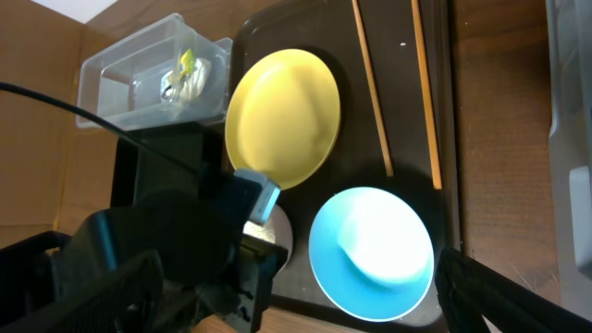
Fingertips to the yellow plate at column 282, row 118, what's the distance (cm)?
32.3
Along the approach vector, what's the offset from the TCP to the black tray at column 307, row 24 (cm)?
36.6
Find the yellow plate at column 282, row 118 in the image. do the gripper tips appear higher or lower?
Lower.
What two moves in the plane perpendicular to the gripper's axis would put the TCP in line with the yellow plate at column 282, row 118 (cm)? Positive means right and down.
(-1.6, 4.0)
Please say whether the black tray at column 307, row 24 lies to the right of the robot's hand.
Yes.
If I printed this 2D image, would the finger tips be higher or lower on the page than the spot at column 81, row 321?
Higher.
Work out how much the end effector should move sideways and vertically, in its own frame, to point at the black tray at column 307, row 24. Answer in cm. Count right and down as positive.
(1.6, -7.6)
